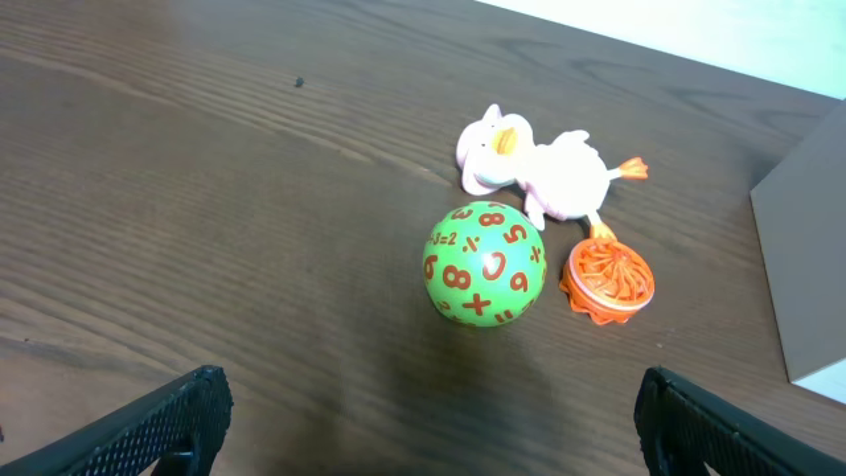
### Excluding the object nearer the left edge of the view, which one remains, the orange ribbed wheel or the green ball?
the orange ribbed wheel

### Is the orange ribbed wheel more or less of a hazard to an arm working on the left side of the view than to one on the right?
less

